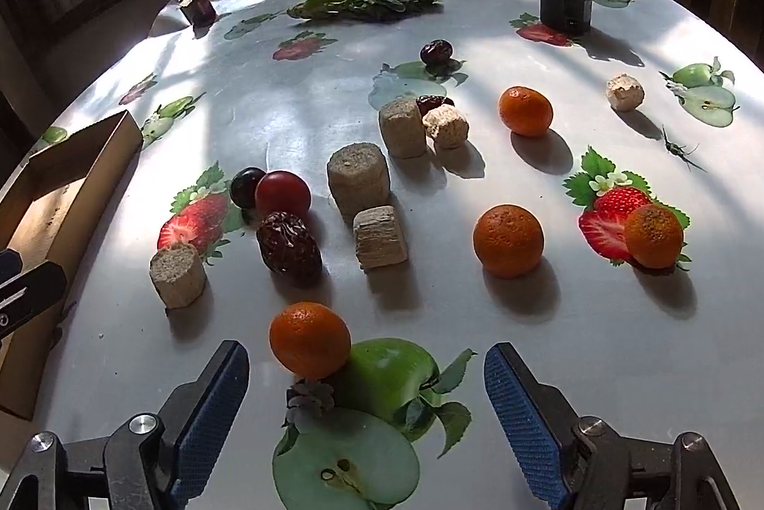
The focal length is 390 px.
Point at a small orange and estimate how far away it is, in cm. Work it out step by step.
Pixel: (309, 339)
Opposite edges: (280, 310), (339, 369)
Apparent size = sqrt((339 - 280)^2 + (369 - 310)^2) = 83 px
True size ≈ 3.3 cm
Depth = focal length * true size / apparent size = 390 * 3.3 / 83 = 15.5 cm
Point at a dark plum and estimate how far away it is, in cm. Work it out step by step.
Pixel: (246, 187)
Opposite edges: (238, 206), (252, 166)
Apparent size = sqrt((252 - 238)^2 + (206 - 166)^2) = 42 px
True size ≈ 2.6 cm
Depth = focal length * true size / apparent size = 390 * 2.6 / 42 = 24.1 cm
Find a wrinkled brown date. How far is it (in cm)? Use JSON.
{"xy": [288, 242], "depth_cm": 18.2}
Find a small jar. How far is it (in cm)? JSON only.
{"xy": [196, 4], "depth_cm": 57.1}
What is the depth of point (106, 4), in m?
1.183
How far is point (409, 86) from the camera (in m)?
0.288
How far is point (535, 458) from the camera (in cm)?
7.5
